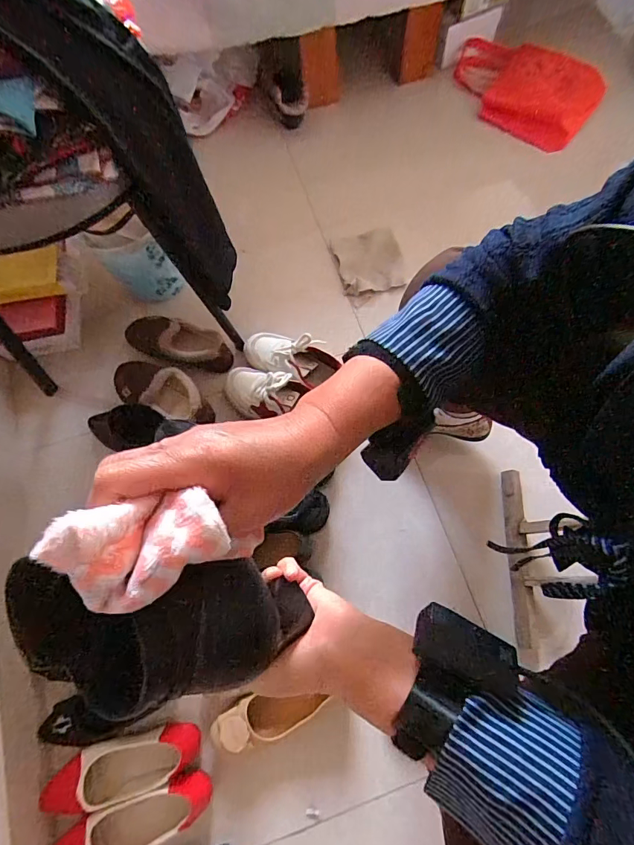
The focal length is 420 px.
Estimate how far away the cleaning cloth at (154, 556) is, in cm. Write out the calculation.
Opposite edges: (64, 576), (262, 537)
Physical size ≈ 9.8 cm
Size in the image = sqrt((262 - 64)^2 + (576 - 537)^2) = 202 px
Distance from the camera = focal length * physical size / size in the image = 420 * 9.8 / 202 = 20.4 cm
